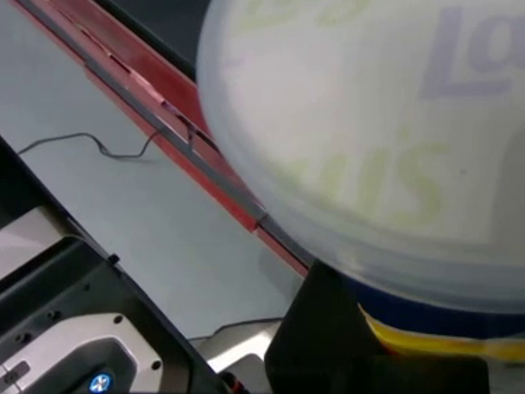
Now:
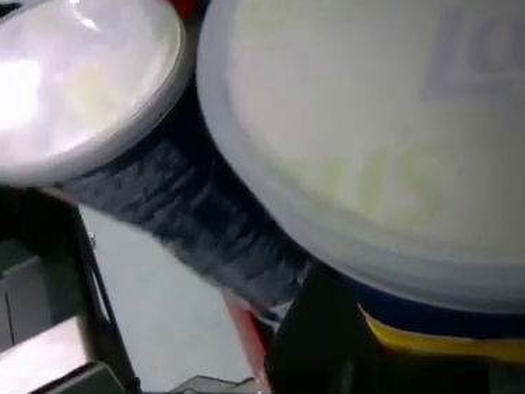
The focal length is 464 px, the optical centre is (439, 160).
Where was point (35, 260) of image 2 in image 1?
out of view
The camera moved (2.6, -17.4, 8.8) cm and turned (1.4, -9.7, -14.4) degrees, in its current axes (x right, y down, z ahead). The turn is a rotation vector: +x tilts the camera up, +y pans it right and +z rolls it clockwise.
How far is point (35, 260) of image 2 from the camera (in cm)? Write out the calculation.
In image 1: out of view, so can't triangulate
Depth by eye ≈ 46.1 cm
